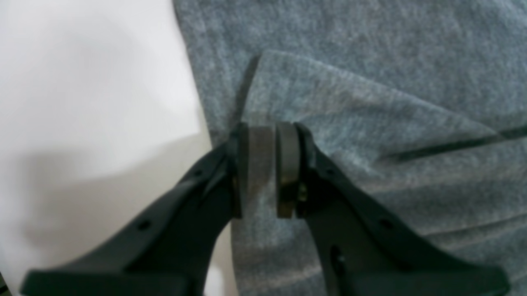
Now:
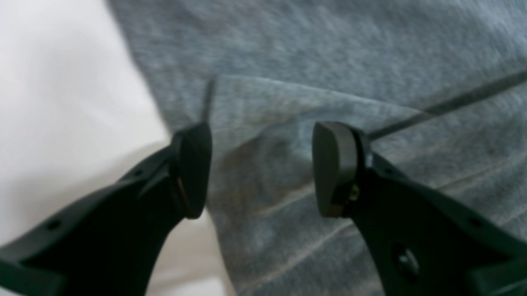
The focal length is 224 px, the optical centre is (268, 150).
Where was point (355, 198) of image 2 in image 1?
on the gripper
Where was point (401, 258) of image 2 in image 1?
on the gripper
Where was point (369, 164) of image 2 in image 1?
on the gripper
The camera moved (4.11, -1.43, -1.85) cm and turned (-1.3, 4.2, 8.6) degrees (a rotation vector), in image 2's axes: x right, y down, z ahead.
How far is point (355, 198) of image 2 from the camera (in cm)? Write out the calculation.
In image 1: it moves with the camera, so can't triangulate
Estimated depth ≈ 8.2 cm
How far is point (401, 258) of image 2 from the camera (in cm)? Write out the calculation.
In image 1: it moves with the camera, so can't triangulate
Estimated depth ≈ 6.9 cm
